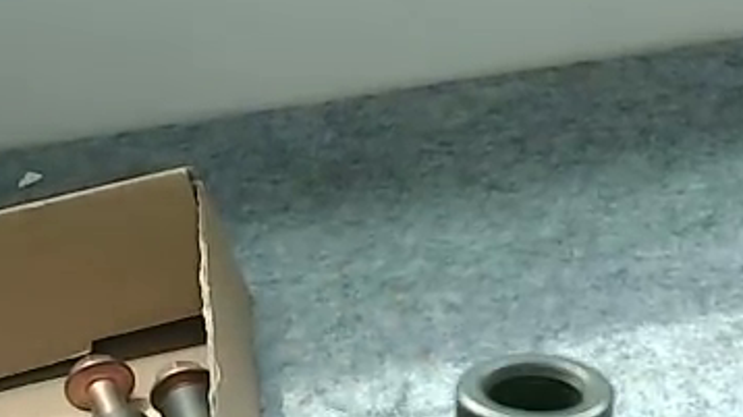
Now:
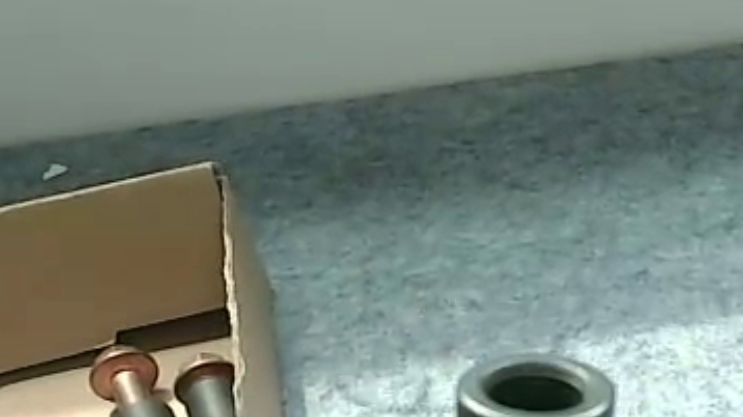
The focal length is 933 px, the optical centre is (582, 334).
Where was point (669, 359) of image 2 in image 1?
[648, 359]
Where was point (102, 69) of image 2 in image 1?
[77, 76]
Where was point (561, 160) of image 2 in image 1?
[539, 161]
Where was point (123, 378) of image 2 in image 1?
[99, 388]
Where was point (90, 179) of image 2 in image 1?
[65, 186]
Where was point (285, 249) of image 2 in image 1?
[263, 254]
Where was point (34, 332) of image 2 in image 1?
[9, 343]
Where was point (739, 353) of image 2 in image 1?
[718, 351]
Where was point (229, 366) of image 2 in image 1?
[205, 373]
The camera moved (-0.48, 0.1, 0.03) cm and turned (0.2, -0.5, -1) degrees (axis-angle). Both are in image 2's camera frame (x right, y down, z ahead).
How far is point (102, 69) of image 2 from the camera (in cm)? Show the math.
In image 1: (77, 76)
Lens distortion: small
Corrected for the turn = (77, 76) rotated by (-0.2, 0.5, 1) degrees = (92, 72)
Parallax in x = 92 - 102 = -10 px
Pixels from centre = 92 - 582 = -490 px
Depth = (focal length × move right - pixels from centre × move ahead) / parallax = (933 × (-0.48) - (-490) × 0.03) / (-10) = (-447.84 - (-14.7)) / (-10) = -433.14 / (-10) = 43.3 cm
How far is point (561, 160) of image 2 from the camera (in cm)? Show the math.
In image 1: (539, 161)
Lens distortion: small
Corrected for the turn = (539, 161) rotated by (-0.2, 0.5, 1) degrees = (550, 164)
Parallax in x = 550 - 561 = -11 px
Pixels from centre = 550 - 582 = -32 px
Depth = (focal length × move right - pixels from centre × move ahead) / parallax = (933 × (-0.48) - (-32) × 0.03) / (-11) = (-447.84 - (-0.96)) / (-11) = -446.88 / (-11) = 40.6 cm
